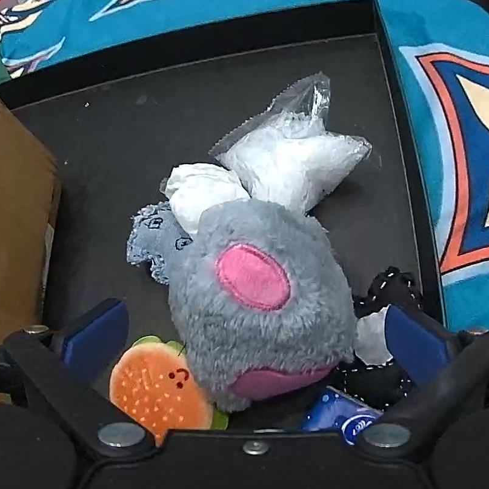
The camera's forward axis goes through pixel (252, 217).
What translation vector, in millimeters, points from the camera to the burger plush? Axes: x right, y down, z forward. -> [-43, 87, 189]
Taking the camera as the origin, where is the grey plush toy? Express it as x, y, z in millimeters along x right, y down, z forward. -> [2, 34, 144]
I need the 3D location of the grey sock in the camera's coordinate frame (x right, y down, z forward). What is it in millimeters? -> [-57, 28, 245]
